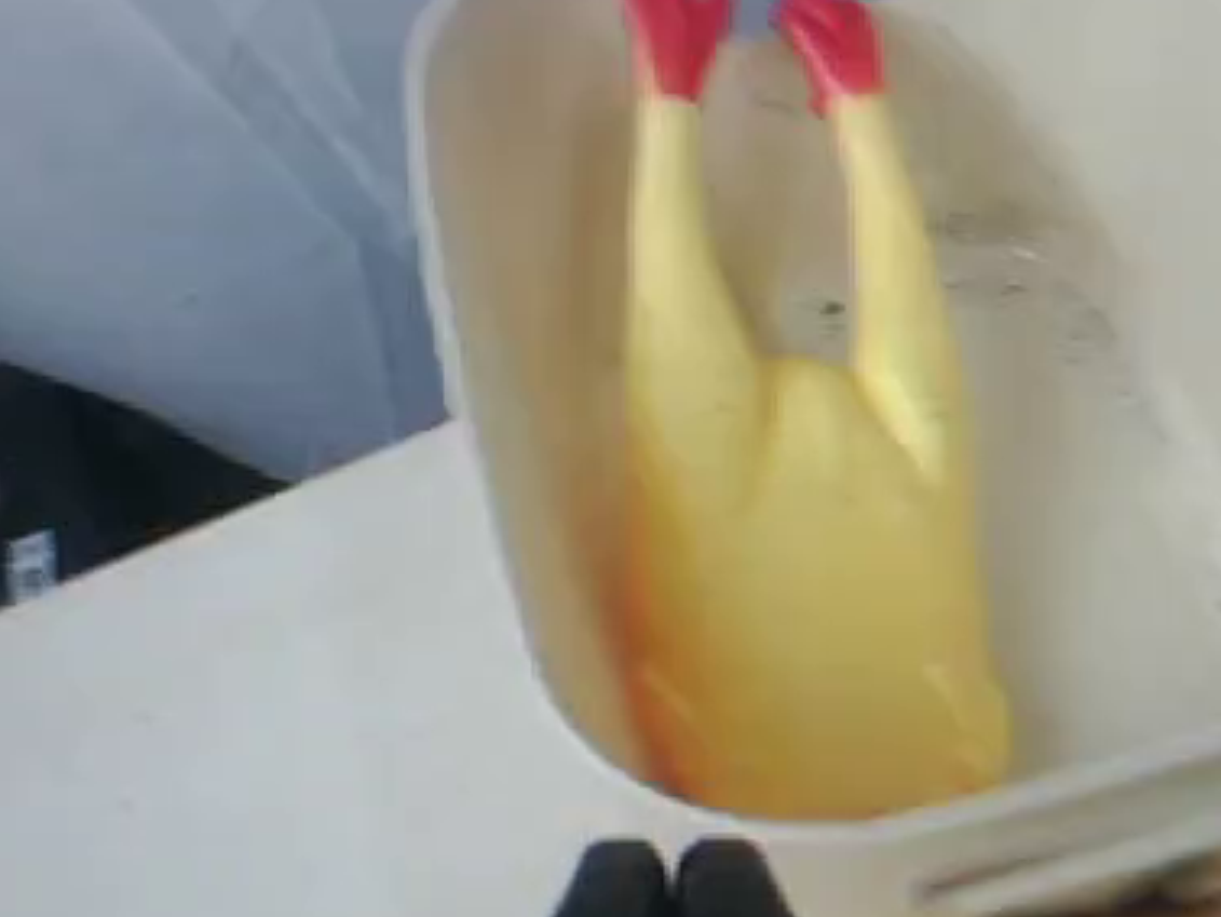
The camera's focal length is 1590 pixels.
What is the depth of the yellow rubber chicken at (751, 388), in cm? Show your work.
Real span: about 7.3 cm
Edges: (625, 405), (956, 362)
Span in pixels = sqrt((956 - 625)^2 + (405 - 362)^2) = 334 px
Distance = focal length * real span / span in pixels = 1590 * 7.3 / 334 = 34.8 cm
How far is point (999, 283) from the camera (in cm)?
47.1
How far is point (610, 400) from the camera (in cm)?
36.2
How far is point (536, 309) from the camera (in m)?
0.35
